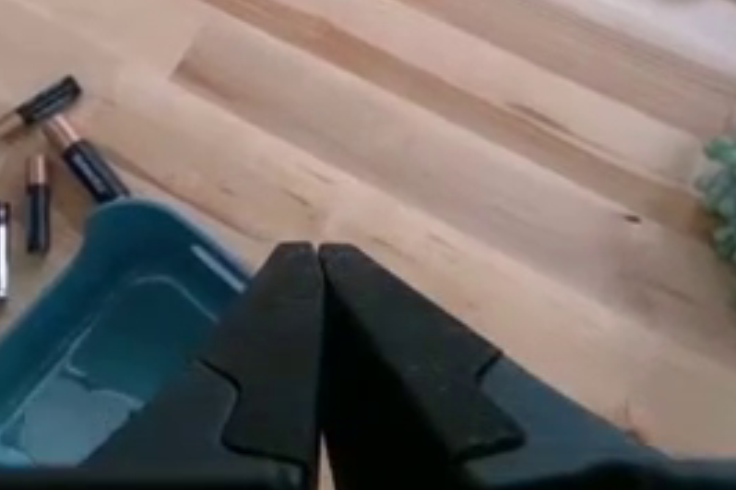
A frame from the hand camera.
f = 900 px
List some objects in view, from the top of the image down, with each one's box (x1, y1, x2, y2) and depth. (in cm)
1. black and copper battery: [42, 116, 130, 205], 39.9 cm
2. black and copper battery: [25, 152, 53, 255], 39.9 cm

